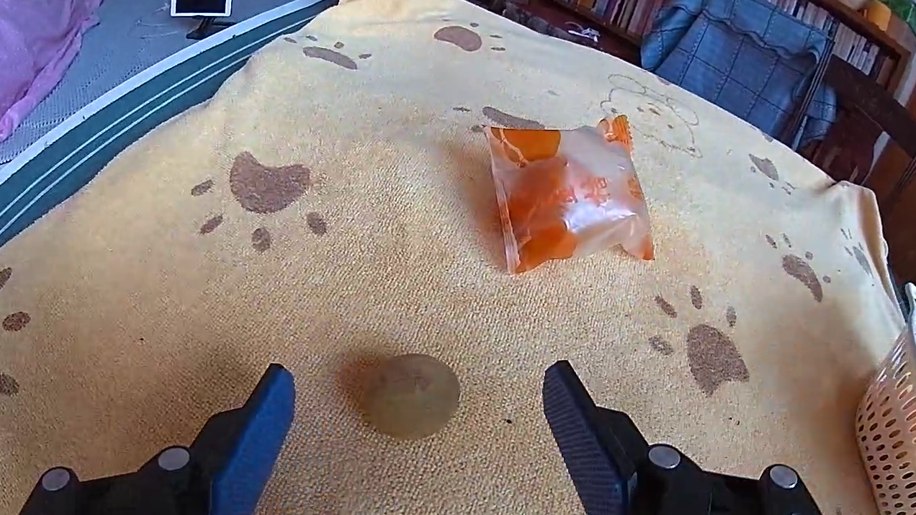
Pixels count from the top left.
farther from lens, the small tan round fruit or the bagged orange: the bagged orange
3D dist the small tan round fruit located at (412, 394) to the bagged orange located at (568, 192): 0.11 meters
